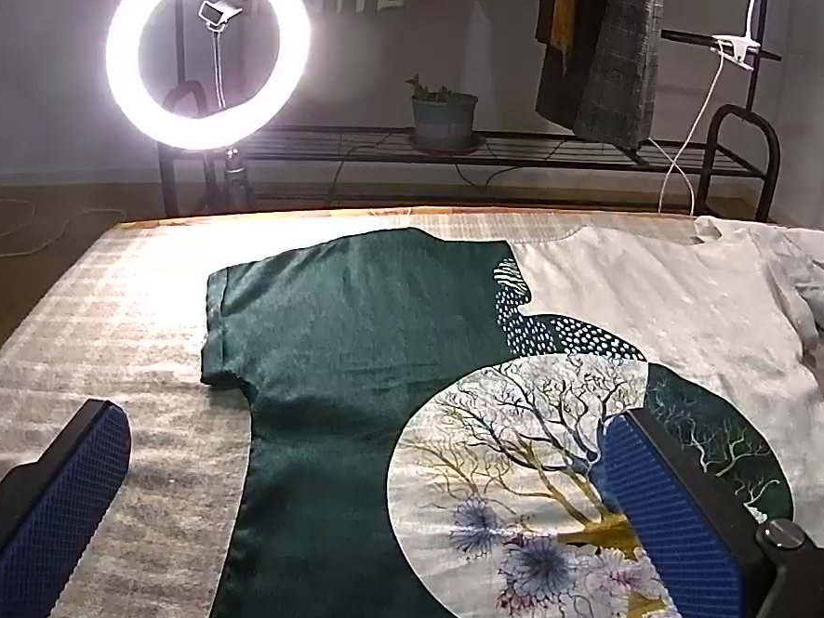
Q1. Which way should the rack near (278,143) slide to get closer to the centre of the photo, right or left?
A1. Right

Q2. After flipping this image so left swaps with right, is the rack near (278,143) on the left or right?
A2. Right

